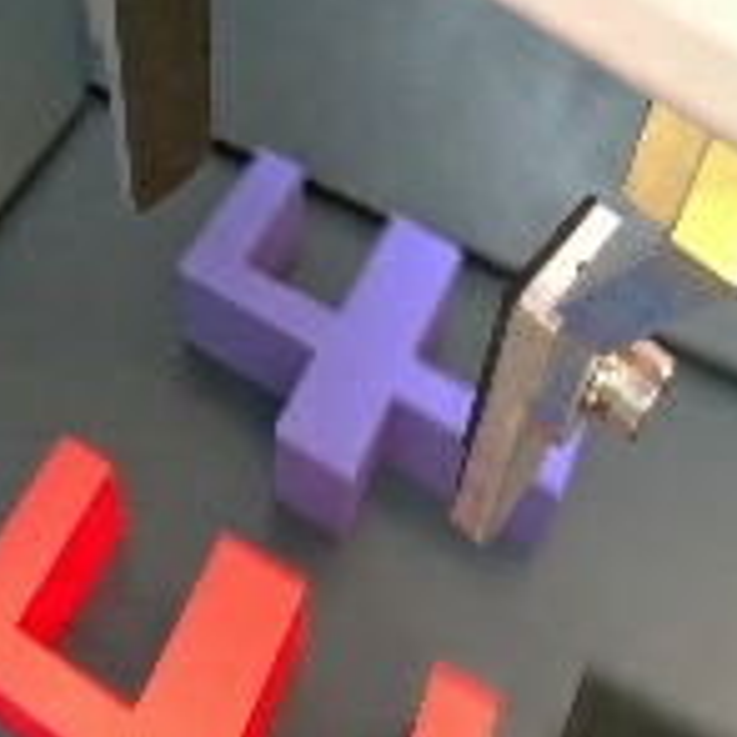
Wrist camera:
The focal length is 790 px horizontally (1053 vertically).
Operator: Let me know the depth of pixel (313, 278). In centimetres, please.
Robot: 35.1 centimetres
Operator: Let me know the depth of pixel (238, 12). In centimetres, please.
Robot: 37.8 centimetres
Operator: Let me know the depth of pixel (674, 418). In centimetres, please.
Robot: 33.6 centimetres
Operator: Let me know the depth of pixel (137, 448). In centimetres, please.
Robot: 29.4 centimetres
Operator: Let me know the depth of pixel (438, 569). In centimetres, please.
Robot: 28.5 centimetres
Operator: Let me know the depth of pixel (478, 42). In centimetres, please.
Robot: 35.6 centimetres
